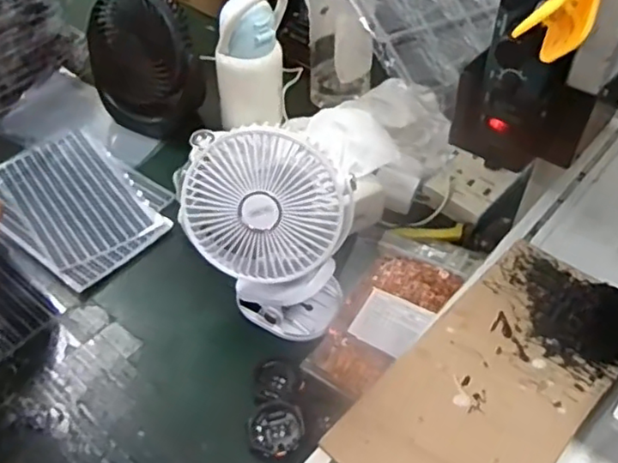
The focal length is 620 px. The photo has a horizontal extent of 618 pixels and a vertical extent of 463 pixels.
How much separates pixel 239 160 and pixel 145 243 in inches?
8.12

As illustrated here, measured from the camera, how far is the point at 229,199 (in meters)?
0.567

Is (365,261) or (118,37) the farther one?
(118,37)

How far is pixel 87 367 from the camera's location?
0.599m

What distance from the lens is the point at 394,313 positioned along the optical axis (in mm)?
613

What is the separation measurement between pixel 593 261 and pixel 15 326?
54.6 centimetres

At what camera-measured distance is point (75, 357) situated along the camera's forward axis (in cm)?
60.3

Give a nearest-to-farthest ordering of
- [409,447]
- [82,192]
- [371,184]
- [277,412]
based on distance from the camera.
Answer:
1. [409,447]
2. [277,412]
3. [371,184]
4. [82,192]

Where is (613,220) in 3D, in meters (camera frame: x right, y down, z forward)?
(0.261, -0.009, 0.548)

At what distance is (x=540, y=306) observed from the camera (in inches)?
18.83

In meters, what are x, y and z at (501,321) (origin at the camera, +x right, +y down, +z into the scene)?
(0.142, 0.066, 0.468)

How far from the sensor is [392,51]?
647 millimetres

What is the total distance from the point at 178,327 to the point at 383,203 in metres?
0.265

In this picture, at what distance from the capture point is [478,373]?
438 mm

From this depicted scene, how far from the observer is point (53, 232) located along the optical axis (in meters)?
0.708

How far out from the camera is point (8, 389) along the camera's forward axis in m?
0.583

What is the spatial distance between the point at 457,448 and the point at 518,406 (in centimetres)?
5.3

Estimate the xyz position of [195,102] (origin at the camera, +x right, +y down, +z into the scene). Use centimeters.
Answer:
(-15.4, -17.5, 82.8)

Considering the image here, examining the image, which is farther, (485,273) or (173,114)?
(173,114)

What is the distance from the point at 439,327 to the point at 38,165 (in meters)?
0.578

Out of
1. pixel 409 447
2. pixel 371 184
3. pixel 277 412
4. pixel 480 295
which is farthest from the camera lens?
pixel 371 184

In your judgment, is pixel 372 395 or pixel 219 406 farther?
pixel 219 406

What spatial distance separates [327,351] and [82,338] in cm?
24.9
